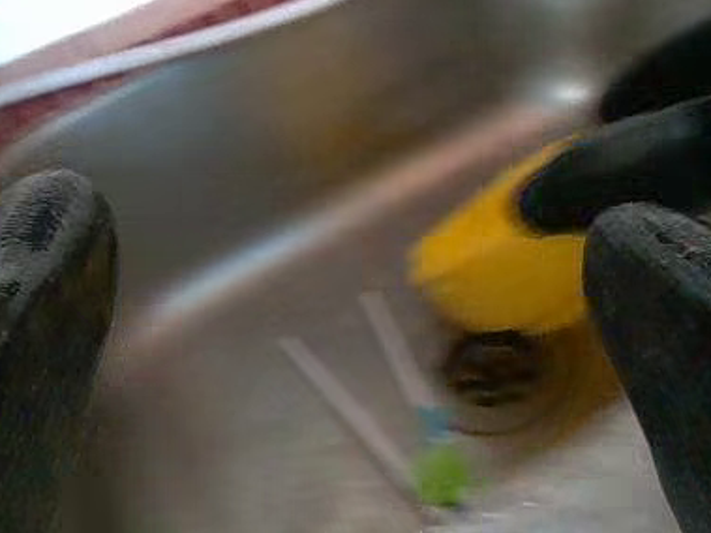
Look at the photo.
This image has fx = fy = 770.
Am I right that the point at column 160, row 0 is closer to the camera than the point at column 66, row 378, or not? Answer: no
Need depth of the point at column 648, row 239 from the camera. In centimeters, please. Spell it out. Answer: nine centimetres
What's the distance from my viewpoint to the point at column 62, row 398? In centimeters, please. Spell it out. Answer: eight centimetres
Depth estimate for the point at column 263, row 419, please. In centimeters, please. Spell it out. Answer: thirty-nine centimetres
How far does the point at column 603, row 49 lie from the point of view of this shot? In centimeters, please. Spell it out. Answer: forty-seven centimetres
